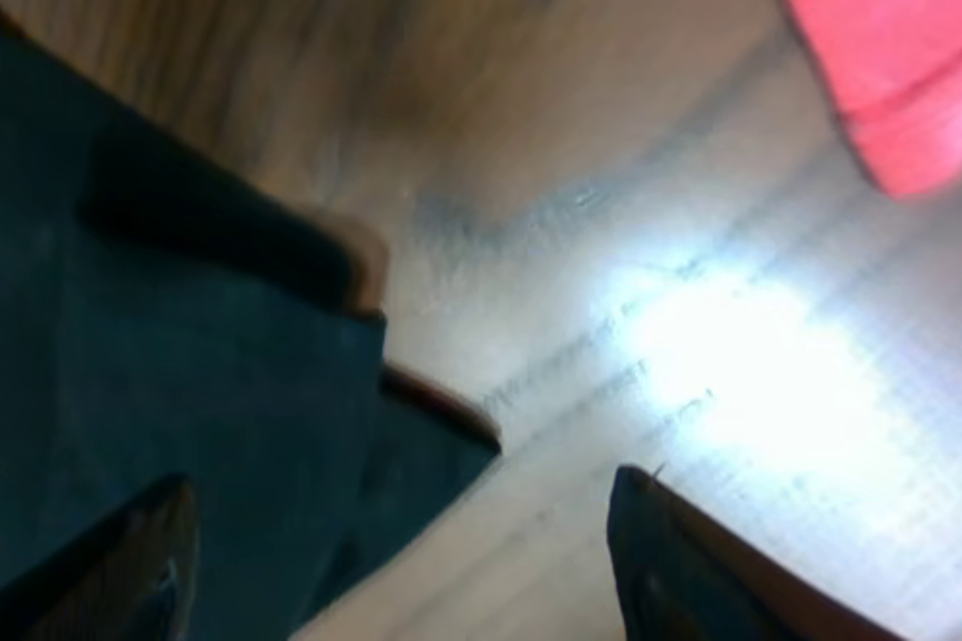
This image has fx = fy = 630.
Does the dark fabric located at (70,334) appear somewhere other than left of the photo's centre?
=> no
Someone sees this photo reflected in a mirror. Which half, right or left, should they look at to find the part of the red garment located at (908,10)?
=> left
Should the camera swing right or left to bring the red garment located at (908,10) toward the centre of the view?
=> right
